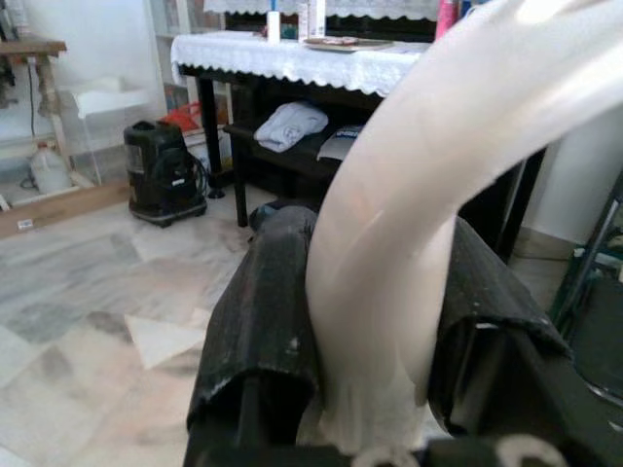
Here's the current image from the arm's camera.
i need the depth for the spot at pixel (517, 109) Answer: 6.3 cm
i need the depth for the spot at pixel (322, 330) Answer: 6.4 cm
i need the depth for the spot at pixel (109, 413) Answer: 93.2 cm
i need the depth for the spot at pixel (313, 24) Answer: 129.2 cm
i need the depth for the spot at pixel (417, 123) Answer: 7.1 cm
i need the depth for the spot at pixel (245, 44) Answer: 136.7 cm
